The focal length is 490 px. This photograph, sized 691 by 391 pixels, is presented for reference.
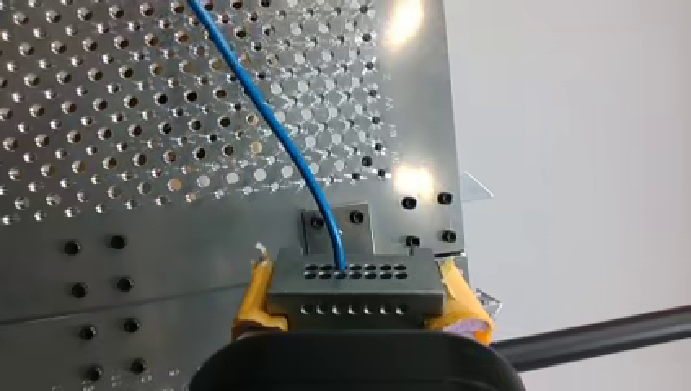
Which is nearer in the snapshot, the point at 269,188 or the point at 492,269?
the point at 269,188

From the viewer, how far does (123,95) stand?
13.30 inches

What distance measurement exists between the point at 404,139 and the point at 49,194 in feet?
0.83

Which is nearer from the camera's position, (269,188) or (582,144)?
(269,188)

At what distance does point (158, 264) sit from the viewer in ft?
1.15

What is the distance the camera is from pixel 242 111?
35.1 centimetres

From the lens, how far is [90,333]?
0.35 m

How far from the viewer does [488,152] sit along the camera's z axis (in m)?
0.41

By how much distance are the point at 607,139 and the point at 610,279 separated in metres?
0.13

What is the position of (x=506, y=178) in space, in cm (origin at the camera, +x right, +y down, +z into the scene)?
(13.3, -2.6, 41.4)

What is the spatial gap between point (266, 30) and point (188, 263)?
0.18 metres

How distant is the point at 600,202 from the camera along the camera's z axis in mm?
432

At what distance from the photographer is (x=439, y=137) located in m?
0.38

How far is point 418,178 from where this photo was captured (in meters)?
0.38

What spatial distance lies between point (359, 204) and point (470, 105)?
12.6 cm

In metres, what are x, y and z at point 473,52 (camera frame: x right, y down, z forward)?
(0.101, -0.125, 0.395)

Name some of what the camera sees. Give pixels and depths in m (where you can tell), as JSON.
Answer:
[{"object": "grey connector", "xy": [351, 295], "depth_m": 0.116}, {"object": "blue cable", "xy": [269, 123]}]
